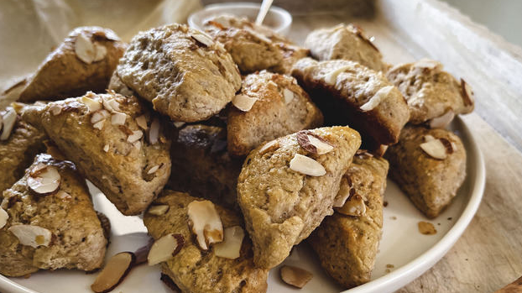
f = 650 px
If you measured from the camera, how much farther would the small white bowl at (x=243, y=11) be than the golden brown scone at (x=110, y=144), in metres? Answer in JSON.
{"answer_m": 0.26}
Please give distance of the spot at pixel (x=283, y=87) from the sliced almond at (x=205, y=223). (in metres) Answer in JSON.
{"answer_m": 0.08}
What's the distance to the sliced almond at (x=205, y=223) from the camera position, in metres? Answer in JSON.
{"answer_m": 0.27}
The golden brown scone at (x=110, y=144) and the small white bowl at (x=243, y=11): distance, in metres? Answer in JSON.
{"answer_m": 0.29}
Please determine whether the spot at pixel (x=153, y=190) is closer to the camera than the spot at pixel (x=510, y=190). Answer in JSON.
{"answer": true}
